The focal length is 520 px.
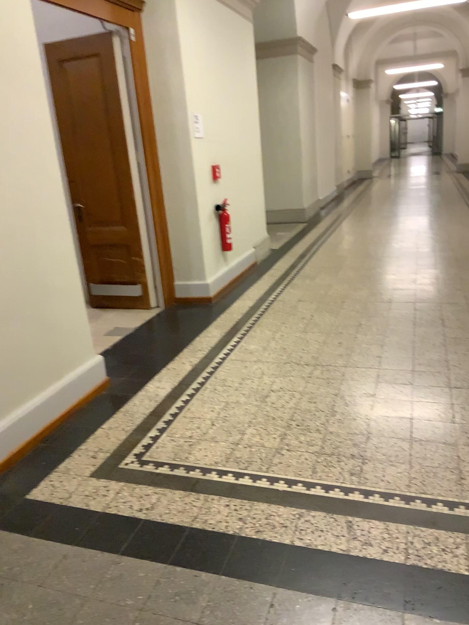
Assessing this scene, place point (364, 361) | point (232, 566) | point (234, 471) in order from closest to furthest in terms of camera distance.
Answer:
point (232, 566) < point (234, 471) < point (364, 361)

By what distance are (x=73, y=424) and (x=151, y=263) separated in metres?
2.16

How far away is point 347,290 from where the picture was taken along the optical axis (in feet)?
15.9

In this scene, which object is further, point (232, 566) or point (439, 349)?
point (439, 349)

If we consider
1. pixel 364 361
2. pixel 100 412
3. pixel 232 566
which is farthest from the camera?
pixel 364 361

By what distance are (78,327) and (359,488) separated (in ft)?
6.15

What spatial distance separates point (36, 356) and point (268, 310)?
220 centimetres

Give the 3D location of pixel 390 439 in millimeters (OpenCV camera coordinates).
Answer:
(754, 641, 2492)

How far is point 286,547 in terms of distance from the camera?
74.1 inches

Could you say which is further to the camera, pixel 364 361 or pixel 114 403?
pixel 364 361

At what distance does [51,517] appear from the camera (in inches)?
84.1

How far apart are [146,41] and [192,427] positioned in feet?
11.0

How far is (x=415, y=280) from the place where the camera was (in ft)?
16.3

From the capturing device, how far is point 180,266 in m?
4.98

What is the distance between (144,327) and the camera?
14.4 ft

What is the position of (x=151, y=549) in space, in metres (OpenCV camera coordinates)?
(-0.30, 0.90, 1.92)

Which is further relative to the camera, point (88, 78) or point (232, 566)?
point (88, 78)

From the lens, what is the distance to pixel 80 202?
485 cm

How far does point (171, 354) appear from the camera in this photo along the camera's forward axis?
12.3 feet

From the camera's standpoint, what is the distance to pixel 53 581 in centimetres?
182

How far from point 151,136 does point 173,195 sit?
542 millimetres

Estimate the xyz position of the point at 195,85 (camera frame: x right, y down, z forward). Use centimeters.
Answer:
(-35, -204, 482)

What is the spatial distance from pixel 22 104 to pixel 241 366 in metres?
1.99
